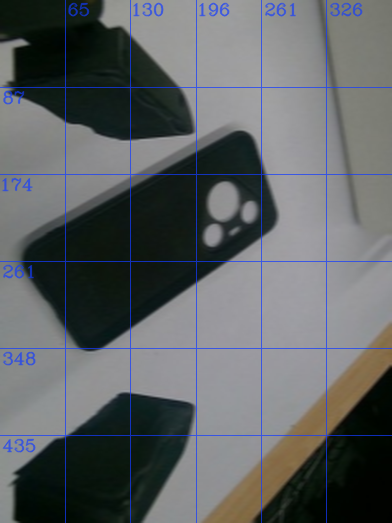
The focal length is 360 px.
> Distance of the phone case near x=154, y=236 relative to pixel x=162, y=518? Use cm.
~23.7 centimetres.
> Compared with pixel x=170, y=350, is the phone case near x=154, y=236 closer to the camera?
Yes.
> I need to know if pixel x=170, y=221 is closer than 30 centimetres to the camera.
Yes.
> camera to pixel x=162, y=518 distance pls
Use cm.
~30.4 centimetres.
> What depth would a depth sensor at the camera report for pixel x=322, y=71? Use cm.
~26.8 centimetres.
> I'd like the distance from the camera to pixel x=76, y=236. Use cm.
~20.1 centimetres.
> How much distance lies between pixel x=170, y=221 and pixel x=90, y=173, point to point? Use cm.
~5.9 centimetres.
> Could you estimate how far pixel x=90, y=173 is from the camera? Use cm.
~20.0 centimetres.
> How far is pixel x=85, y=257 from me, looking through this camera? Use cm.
~20.8 centimetres.
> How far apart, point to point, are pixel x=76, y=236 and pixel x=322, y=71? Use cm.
~22.6 centimetres.
